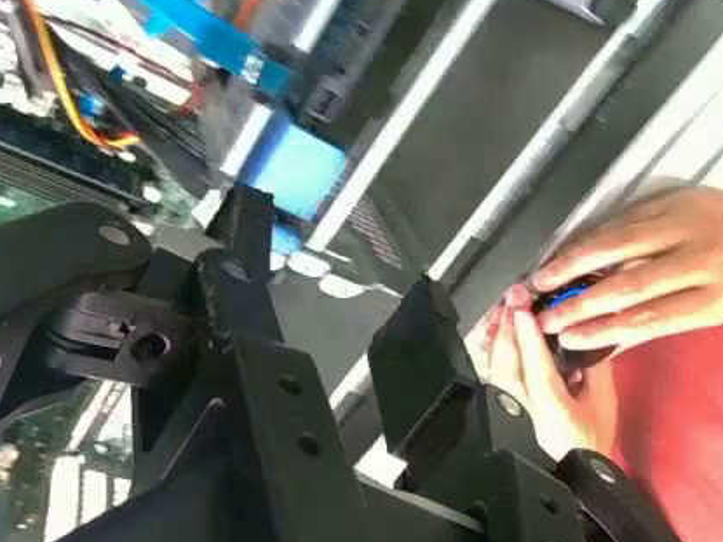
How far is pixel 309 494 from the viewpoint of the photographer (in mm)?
71

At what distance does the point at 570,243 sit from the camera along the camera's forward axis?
47.9 cm

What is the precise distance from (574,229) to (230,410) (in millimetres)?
423

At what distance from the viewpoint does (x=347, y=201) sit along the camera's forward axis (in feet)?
0.77

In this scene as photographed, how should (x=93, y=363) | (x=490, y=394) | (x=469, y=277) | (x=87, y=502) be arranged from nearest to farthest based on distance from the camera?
(x=93, y=363) < (x=490, y=394) < (x=469, y=277) < (x=87, y=502)

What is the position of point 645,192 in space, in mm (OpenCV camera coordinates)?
(183, -50, 474)

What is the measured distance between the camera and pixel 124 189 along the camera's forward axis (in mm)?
342

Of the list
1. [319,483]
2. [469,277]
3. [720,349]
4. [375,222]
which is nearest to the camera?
[319,483]

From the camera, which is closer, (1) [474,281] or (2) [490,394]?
(2) [490,394]

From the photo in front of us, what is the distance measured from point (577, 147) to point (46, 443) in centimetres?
37.5

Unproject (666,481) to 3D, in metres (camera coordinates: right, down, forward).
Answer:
(0.284, 0.198, 0.667)

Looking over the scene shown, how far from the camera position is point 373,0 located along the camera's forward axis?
0.670 ft

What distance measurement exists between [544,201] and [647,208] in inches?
10.84

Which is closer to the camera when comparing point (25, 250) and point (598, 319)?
point (25, 250)

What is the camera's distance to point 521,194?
232 mm

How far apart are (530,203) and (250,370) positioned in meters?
0.16

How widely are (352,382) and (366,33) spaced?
12.3 cm

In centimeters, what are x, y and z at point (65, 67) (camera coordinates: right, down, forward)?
(-12.0, -8.3, 27.3)

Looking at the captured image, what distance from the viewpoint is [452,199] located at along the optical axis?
254mm

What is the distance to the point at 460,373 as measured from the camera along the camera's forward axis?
127 millimetres

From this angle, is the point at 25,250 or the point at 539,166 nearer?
the point at 25,250

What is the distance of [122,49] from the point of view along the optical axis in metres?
0.28
